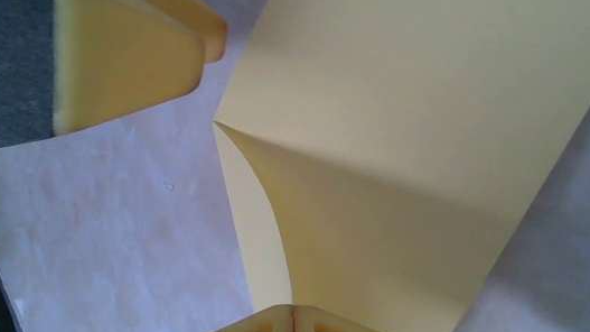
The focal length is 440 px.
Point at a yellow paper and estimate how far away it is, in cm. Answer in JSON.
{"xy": [441, 31], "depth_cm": 12.7}
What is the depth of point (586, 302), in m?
0.111
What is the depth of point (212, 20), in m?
0.159
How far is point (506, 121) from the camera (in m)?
0.120
